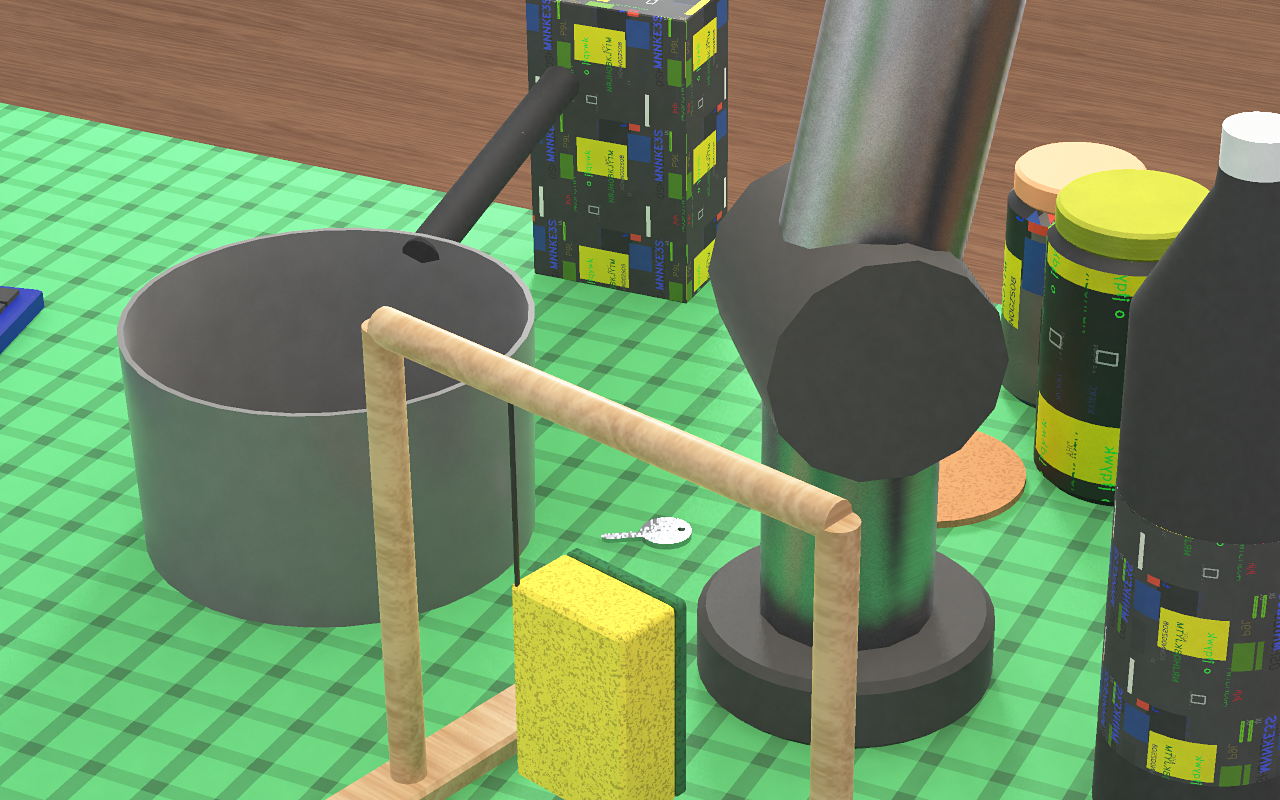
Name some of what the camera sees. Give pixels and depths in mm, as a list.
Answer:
- key (657, 534): 1419 mm
- sponge (599, 682): 1115 mm

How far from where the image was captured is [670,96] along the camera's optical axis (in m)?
1.591

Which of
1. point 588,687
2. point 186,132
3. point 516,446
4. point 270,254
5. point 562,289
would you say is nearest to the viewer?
point 588,687

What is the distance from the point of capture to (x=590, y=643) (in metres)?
1.110

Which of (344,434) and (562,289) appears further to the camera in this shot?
(562,289)

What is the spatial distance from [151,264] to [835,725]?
78.9 cm

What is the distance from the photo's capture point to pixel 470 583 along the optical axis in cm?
137.6

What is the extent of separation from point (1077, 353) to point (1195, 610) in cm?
29.4

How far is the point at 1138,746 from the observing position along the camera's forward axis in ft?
3.867

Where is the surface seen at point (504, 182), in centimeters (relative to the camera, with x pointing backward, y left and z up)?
(-151.8, 7.1, 11.4)

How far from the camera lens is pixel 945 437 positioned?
1.206 m

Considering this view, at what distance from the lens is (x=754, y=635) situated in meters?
1.281

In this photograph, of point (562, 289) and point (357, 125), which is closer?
point (562, 289)

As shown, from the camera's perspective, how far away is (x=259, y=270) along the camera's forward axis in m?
1.469

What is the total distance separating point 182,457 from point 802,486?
42.7cm

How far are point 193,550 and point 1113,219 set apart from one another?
46.6 centimetres

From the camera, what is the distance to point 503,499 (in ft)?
4.517

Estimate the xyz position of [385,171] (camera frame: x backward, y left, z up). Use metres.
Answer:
(-3.486, 0.308, 0.276)
